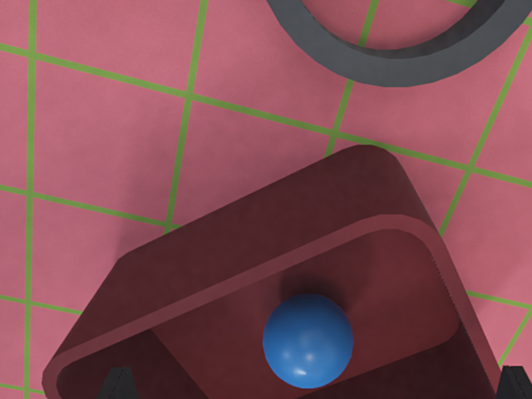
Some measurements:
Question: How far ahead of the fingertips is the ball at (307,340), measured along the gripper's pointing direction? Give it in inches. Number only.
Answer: 2.0

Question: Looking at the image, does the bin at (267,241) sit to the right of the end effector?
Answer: Nope.

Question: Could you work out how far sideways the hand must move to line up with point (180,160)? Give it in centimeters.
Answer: left 5.6

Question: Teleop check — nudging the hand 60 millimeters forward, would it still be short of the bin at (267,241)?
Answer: Nope.

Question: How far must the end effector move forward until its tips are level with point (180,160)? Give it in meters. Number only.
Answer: 0.091

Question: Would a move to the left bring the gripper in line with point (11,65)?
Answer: Yep.

